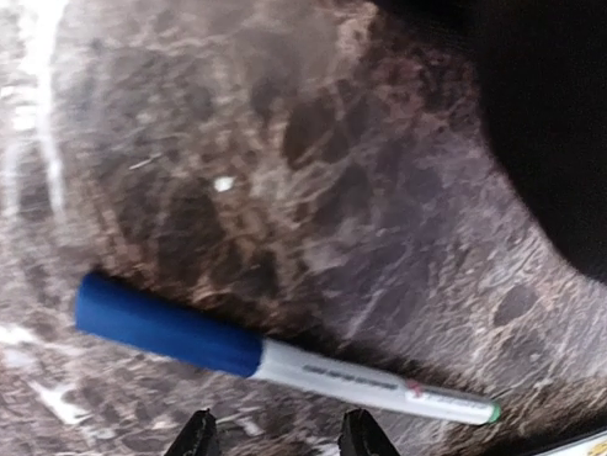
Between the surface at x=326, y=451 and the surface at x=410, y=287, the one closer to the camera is the surface at x=410, y=287.
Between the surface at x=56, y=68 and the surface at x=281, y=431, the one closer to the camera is the surface at x=56, y=68.
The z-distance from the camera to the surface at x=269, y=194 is 81 millimetres.
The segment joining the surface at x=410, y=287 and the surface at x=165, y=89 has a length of 72 millimetres.
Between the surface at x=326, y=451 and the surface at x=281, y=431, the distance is 24 millimetres.
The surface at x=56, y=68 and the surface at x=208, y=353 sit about 63 millimetres from each other.
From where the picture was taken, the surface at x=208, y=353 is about 85 millimetres away.
